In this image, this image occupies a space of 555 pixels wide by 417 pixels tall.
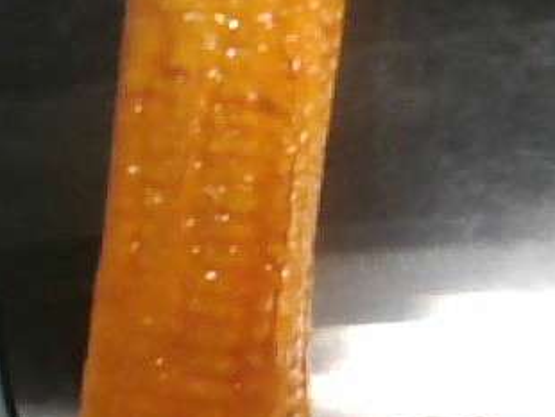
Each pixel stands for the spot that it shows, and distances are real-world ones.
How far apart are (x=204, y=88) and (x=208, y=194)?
0.016 meters

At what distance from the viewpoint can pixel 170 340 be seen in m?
0.138

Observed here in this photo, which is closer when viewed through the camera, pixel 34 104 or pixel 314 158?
pixel 314 158

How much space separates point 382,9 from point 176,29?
51 mm

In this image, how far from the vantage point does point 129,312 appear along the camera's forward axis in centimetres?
13.9

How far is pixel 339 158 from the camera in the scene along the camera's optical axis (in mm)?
176

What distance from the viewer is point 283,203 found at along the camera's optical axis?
0.139m

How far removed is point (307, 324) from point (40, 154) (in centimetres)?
6.6

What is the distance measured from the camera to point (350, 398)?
0.181m

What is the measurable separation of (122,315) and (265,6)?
0.053m

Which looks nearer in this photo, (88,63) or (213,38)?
(213,38)

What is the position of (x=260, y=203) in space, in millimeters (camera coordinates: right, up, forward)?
(-3, 1, 138)

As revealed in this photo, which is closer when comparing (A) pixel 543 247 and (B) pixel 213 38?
(B) pixel 213 38

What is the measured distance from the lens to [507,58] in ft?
0.572

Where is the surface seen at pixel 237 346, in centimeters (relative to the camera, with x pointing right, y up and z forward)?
(-0.6, -2.2, 13.8)

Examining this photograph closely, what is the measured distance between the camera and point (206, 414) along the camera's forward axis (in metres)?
0.138

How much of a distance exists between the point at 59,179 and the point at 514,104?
9.0cm

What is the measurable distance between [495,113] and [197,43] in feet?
0.219

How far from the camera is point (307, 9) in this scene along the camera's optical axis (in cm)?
13.9

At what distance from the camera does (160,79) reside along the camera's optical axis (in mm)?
138

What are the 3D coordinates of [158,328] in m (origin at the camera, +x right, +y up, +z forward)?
(-0.019, -0.019, 0.138)
